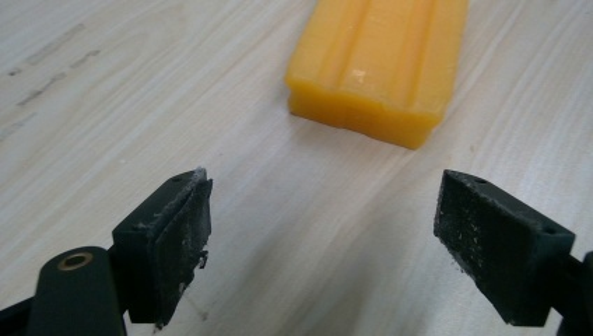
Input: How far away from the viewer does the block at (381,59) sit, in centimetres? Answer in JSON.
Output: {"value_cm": 13.4}
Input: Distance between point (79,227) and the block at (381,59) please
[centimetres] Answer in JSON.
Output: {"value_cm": 15.7}
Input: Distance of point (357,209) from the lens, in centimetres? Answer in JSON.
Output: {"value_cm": 13.9}
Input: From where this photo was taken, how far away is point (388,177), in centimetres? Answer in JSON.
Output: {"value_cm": 14.5}
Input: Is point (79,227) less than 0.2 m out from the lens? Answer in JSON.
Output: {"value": true}
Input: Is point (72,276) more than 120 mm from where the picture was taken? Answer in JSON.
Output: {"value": false}
